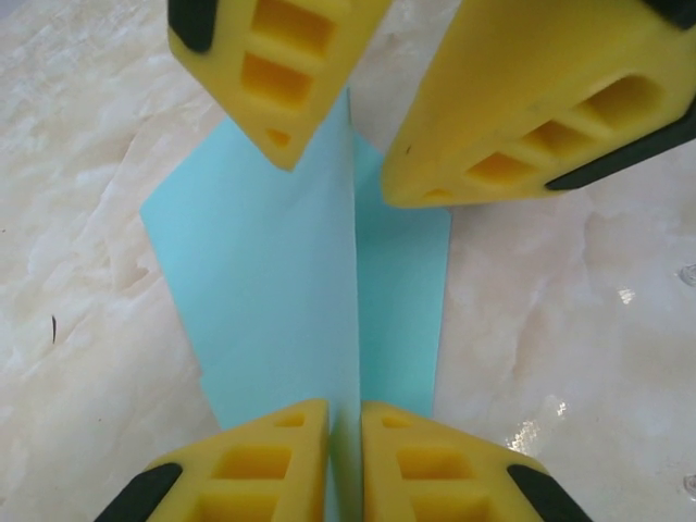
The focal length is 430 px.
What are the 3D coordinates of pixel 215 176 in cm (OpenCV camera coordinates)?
(-5.4, -3.8, 18.3)

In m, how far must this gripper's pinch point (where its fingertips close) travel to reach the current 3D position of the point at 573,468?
0.057

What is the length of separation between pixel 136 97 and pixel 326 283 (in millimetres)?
171

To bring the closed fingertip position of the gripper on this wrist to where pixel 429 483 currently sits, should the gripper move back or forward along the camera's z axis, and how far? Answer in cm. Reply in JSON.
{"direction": "back", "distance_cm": 3.5}

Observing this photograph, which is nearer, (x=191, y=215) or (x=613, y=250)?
(x=613, y=250)

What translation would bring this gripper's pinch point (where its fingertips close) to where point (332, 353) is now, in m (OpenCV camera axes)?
(-0.003, -0.008, 0.035)

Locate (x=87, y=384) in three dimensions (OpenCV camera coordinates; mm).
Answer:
(-89, 42, 149)

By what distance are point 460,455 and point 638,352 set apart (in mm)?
70

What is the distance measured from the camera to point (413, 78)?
0.182 meters

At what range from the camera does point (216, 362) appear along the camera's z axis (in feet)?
0.459

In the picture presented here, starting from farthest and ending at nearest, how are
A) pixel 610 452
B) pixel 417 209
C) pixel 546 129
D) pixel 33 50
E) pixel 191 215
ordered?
pixel 33 50, pixel 191 215, pixel 417 209, pixel 610 452, pixel 546 129

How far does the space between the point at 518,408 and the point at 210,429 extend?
8.9 centimetres

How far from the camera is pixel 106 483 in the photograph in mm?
130

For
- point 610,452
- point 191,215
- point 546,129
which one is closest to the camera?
point 546,129

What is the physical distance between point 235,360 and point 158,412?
0.030 meters

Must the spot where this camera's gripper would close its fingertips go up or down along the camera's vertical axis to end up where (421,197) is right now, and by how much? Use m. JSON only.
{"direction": "up", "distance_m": 0.047}

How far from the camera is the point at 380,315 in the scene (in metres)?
0.133

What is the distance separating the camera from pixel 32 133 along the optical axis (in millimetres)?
244

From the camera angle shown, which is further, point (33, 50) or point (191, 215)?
point (33, 50)

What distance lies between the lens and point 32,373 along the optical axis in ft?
0.518

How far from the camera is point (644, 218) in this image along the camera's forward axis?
125 mm

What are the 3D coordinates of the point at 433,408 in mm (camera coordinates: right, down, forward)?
(25, 39, 116)

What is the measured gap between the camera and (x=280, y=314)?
14.2 centimetres

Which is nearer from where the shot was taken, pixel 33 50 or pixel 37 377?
pixel 37 377

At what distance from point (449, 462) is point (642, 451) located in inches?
2.37

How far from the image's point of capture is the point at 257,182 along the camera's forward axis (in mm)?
175

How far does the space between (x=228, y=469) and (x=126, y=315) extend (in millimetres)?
111
